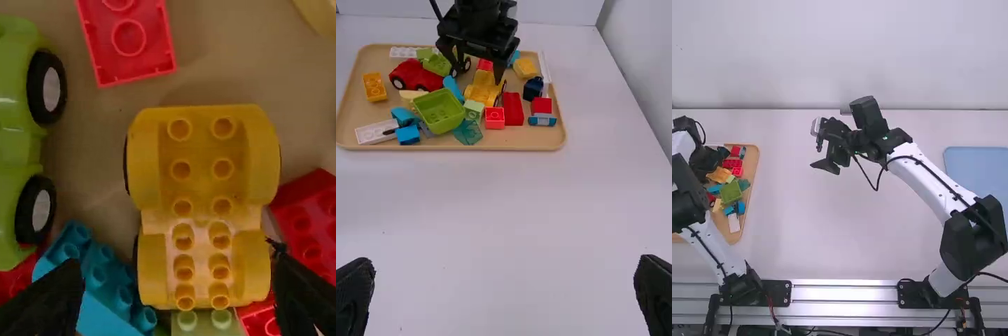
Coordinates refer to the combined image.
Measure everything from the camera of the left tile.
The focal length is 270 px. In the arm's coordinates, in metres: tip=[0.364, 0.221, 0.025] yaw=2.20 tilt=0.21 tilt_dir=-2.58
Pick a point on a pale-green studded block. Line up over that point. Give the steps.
Pale-green studded block: at (206, 323)
Going straight down, the gripper lands at: (176, 240)
Offset right in the picture ≈ 0.013 m
Offset up in the picture ≈ -0.044 m
Picture right, in the arm's axes = (cos(yaw), sin(yaw)) = (cos(2.20), sin(2.20)) = (-0.589, 0.808)
Picture up, in the arm's axes = (-sin(yaw), cos(yaw)) = (-0.808, -0.589)
Move = offset right × picture right + offset up × picture up = 0.013 × (-0.589, 0.808) + (-0.044) × (-0.808, -0.589) = (0.028, 0.036) m
New position = tip + move = (0.364, 0.221) + (0.028, 0.036) = (0.392, 0.257) m
Length of the move = √(0.028² + 0.036²) = 0.046 m
Already lined up (within 0.02 m)? 0.046 ≥ 0.02, so no
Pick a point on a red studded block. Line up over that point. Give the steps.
Red studded block: at (328, 234)
Going straight down, the gripper lands at: (176, 240)
Offset right in the picture ≈ 0.068 m
Offset up in the picture ≈ -0.001 m
Picture right, in the arm's axes = (cos(yaw), sin(yaw)) = (cos(2.20), sin(2.20)) = (-0.589, 0.808)
Picture up, in the arm's axes = (-sin(yaw), cos(yaw)) = (-0.808, -0.589)
Move = offset right × picture right + offset up × picture up = 0.068 × (-0.589, 0.808) + (-0.001) × (-0.808, -0.589) = (-0.039, 0.056) m
New position = tip + move = (0.364, 0.221) + (-0.039, 0.056) = (0.325, 0.277) m
Length of the move = √((-0.039)² + 0.056²) = 0.068 m
Already lined up (within 0.02 m)? 0.068 ≥ 0.02, so no
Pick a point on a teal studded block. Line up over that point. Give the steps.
Teal studded block: at (101, 280)
Going straight down, the gripper lands at: (176, 240)
Offset right in the picture ≈ -0.034 m
Offset up in the picture ≈ -0.019 m
Picture right, in the arm's axes = (cos(yaw), sin(yaw)) = (cos(2.20), sin(2.20)) = (-0.589, 0.808)
Picture up, in the arm's axes = (-sin(yaw), cos(yaw)) = (-0.808, -0.589)
Move = offset right × picture right + offset up × picture up = -0.034 × (-0.589, 0.808) + (-0.019) × (-0.808, -0.589) = (0.035, -0.016) m
New position = tip + move = (0.364, 0.221) + (0.035, -0.016) = (0.399, 0.205) m
Length of the move = √(0.035² + (-0.016)²) = 0.038 m
Already lined up (within 0.02 m)? 0.038 ≥ 0.02, so no
